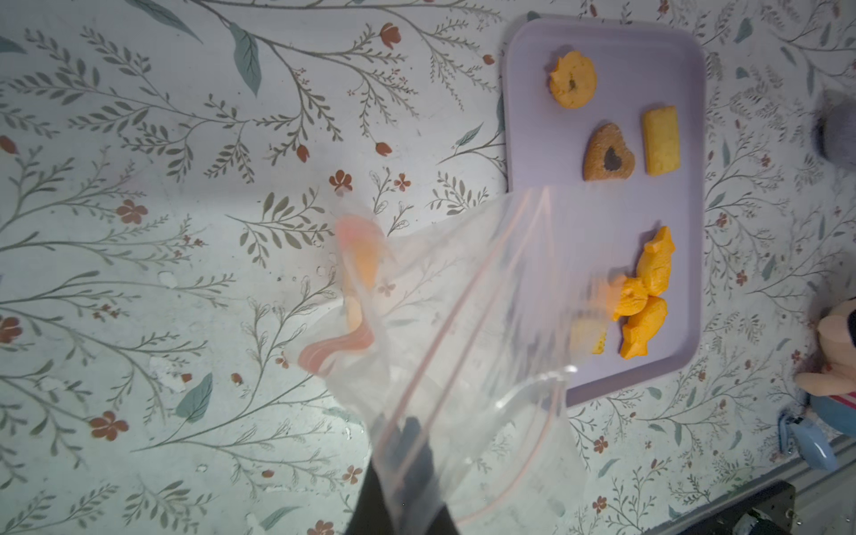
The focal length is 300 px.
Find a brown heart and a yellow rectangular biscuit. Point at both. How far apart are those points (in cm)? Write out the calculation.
Brown heart: pixel (607, 152), depth ≈ 26.0 cm
Yellow rectangular biscuit: pixel (660, 142), depth ≈ 27.3 cm
Difference in the image plane ≈ 5.9 cm
Depth difference = 27.3 - 26.0 = 1.3 cm
Distance = √(difference in the image plane² + depth difference²) = √(5.9² + 1.3²) = 6.0 cm
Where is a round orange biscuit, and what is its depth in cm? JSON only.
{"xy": [572, 79], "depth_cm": 24.0}
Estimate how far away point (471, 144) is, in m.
0.23
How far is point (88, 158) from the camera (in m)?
0.17
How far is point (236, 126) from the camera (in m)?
0.19
